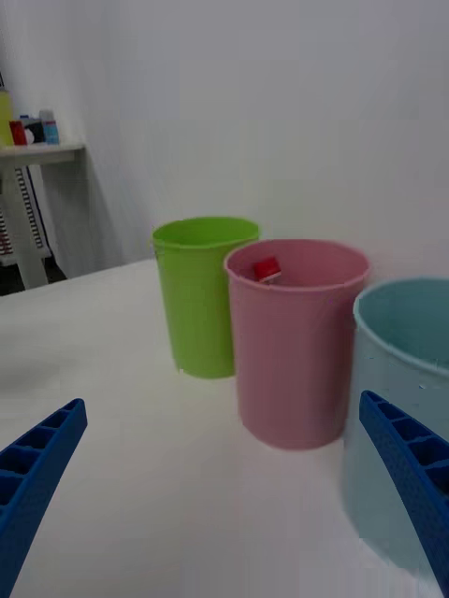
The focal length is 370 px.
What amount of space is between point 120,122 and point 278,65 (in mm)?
721

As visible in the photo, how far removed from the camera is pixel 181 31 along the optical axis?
723 millimetres

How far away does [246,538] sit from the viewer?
1.172ft

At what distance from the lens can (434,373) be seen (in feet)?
0.752

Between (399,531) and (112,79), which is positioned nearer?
(399,531)

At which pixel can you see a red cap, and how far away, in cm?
(267, 270), 48.1 cm

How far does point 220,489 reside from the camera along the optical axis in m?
0.409

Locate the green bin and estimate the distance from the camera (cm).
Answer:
[200, 295], 52.1 cm

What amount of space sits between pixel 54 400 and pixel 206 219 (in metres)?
0.374

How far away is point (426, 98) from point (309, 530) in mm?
468

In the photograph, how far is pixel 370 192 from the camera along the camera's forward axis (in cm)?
47.6

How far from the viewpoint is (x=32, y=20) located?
1.557m

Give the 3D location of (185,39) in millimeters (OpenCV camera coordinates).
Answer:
(-70, -520, 719)

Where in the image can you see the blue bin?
[398, 486]

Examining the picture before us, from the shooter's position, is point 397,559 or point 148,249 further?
point 148,249

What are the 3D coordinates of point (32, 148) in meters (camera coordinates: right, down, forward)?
(-0.746, -0.609, 1.439)

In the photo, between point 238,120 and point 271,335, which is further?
point 238,120

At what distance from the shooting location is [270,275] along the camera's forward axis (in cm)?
48.1

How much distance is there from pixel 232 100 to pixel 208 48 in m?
0.116

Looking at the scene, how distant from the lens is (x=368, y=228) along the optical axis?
1.613ft
